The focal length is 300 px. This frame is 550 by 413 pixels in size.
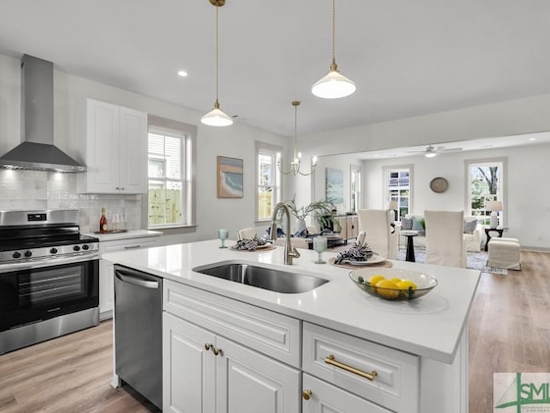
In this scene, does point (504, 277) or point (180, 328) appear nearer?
point (180, 328)

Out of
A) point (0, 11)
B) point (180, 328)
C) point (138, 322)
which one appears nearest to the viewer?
point (180, 328)

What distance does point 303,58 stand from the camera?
9.84ft

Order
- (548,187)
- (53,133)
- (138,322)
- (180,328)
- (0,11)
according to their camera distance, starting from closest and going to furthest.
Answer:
(180,328) → (138,322) → (0,11) → (53,133) → (548,187)

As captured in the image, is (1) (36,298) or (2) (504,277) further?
(2) (504,277)

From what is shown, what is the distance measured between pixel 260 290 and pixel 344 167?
26.1 ft

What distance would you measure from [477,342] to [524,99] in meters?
3.42

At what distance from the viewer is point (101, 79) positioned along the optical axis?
3535 millimetres

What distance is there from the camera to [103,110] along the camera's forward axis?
132 inches

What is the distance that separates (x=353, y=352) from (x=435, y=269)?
1.00m

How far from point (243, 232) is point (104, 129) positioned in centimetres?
196

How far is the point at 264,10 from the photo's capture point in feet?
7.43

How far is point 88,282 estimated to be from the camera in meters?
3.01

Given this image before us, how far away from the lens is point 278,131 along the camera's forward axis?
6.11 metres

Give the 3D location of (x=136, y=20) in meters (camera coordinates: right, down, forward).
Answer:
(-1.10, -1.48, 2.40)

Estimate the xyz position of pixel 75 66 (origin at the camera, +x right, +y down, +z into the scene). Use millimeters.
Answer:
(-2095, -1477, 3191)

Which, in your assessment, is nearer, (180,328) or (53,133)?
(180,328)

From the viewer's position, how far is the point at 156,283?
5.47 feet

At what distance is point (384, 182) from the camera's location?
9521 mm

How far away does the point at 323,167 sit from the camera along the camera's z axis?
7590mm

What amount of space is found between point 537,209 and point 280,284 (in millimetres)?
8308

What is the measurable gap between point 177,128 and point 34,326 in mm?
2896

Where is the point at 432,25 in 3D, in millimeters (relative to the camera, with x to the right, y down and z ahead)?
(1300, -1485, 2439)
